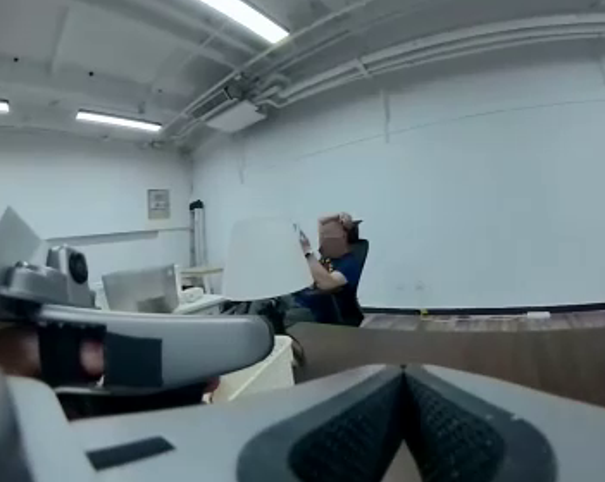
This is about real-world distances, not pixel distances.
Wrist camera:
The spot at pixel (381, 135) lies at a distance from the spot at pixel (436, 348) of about 2.73 m.
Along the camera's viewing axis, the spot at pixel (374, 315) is 2.88 m out.
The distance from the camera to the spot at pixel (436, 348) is 0.53 m.
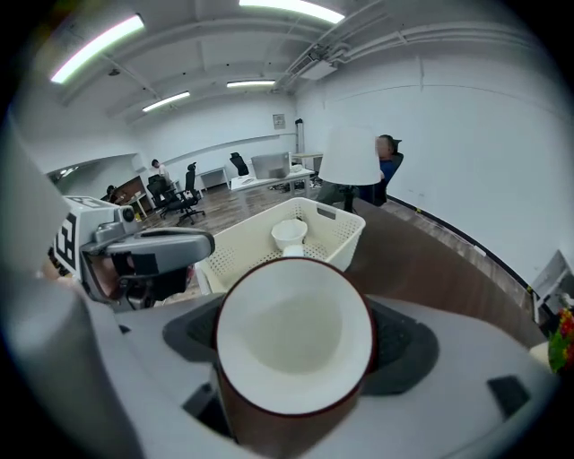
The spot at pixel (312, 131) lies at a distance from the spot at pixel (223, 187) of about 3.54 m.
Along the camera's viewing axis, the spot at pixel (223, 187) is 4.30 m out.
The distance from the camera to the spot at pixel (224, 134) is 3.68 m.
